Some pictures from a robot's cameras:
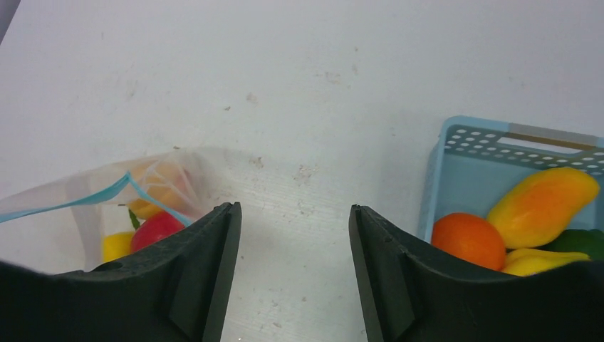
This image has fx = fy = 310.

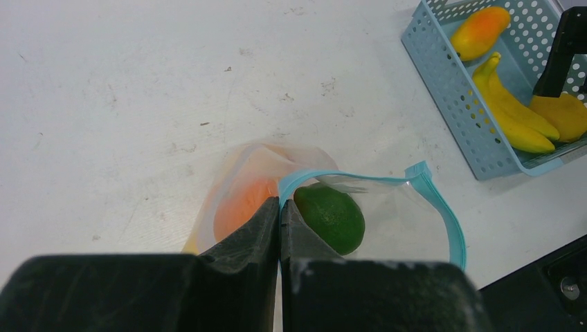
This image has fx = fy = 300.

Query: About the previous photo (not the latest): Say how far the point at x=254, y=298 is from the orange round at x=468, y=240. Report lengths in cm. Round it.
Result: 25 cm
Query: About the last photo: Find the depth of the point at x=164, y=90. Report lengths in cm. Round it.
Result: 42 cm
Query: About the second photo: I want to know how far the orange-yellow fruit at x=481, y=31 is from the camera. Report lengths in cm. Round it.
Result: 46 cm
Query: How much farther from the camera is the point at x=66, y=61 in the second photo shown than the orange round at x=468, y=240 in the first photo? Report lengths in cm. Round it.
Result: 10 cm
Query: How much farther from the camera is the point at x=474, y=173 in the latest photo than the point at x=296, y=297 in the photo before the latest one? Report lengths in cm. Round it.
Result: 8 cm
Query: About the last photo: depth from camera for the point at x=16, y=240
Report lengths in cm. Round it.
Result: 34 cm
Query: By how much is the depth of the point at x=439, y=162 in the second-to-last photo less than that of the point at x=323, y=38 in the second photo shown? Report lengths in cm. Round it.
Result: 17 cm
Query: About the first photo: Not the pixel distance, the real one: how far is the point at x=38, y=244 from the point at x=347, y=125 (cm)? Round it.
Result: 48 cm
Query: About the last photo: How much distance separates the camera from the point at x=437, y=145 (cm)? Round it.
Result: 46 cm
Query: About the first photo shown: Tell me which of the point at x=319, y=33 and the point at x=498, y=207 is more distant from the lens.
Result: the point at x=319, y=33
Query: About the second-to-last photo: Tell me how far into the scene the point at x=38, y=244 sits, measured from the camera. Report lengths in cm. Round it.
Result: 44 cm
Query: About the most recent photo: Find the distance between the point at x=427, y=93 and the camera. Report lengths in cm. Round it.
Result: 48 cm
